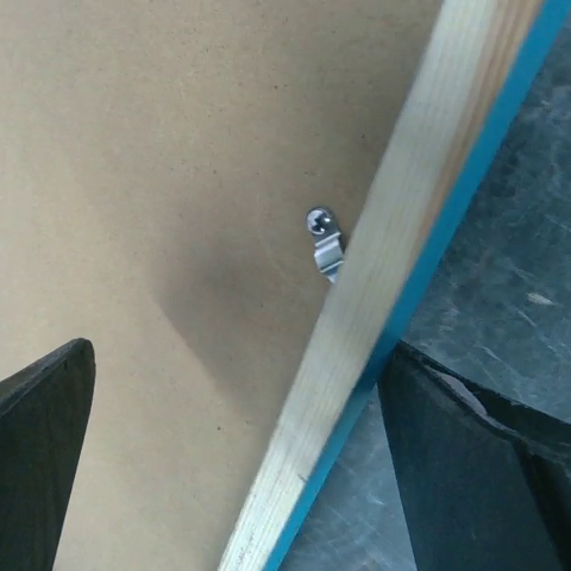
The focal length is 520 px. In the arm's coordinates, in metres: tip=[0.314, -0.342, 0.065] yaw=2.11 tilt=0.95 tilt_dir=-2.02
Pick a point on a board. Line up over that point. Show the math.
Board: at (493, 36)
Spot straight below the gripper: (309, 325)
Error right in the image ≈ 0.058 m
Error up in the image ≈ 0.084 m
Image right, in the arm's axes = (cos(yaw), sin(yaw)) = (cos(2.11), sin(2.11)) = (-0.513, 0.858)
Image up, in the arm's axes = (-sin(yaw), cos(yaw)) = (-0.858, -0.513)
Move = error right · image right + error up · image up = 0.058 · (-0.513, 0.858) + 0.084 · (-0.858, -0.513) = (-0.102, 0.007) m
Target = tip + move = (0.314, -0.342) + (-0.102, 0.007) = (0.212, -0.335) m
Length of the move = √((-0.102)² + 0.007²) = 0.102 m
Lined up to begin with (within 0.02 m)? 0.102 ≥ 0.02, so no
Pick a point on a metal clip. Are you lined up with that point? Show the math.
Metal clip: at (321, 220)
Spot straight below the gripper: (309, 325)
Error right in the image ≈ 0.006 m
Error up in the image ≈ 0.037 m
Image right, in the arm's axes = (cos(yaw), sin(yaw)) = (cos(2.11), sin(2.11)) = (-0.513, 0.858)
Image up, in the arm's axes = (-sin(yaw), cos(yaw)) = (-0.858, -0.513)
Move = error right · image right + error up · image up = 0.006 · (-0.513, 0.858) + 0.037 · (-0.858, -0.513) = (-0.035, -0.014) m
Target = tip + move = (0.314, -0.342) + (-0.035, -0.014) = (0.279, -0.356) m
Length of the move = √((-0.035)² + (-0.014)²) = 0.038 m
Lined up (within 0.02 m)? 0.038 ≥ 0.02, so no
